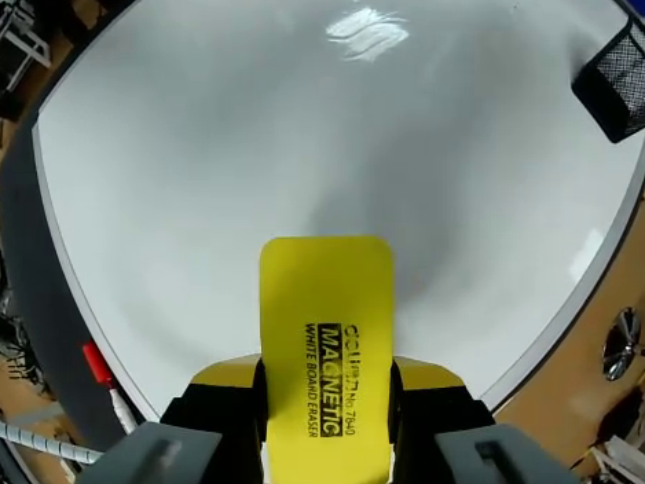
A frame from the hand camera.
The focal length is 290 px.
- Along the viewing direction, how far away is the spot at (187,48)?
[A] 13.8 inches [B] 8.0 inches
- [B] 8.0 inches
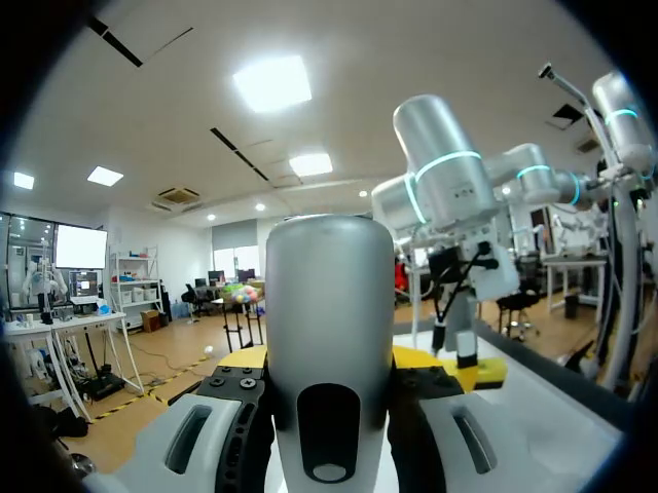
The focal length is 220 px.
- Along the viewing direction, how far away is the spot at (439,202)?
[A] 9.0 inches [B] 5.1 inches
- [A] 9.0 inches
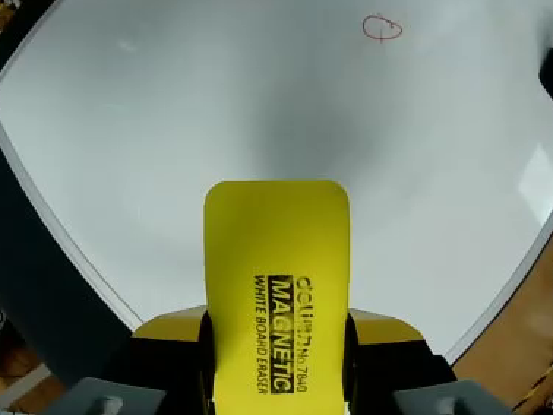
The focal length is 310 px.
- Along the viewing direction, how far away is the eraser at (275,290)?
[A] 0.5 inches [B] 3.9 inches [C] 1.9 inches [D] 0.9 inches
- [B] 3.9 inches
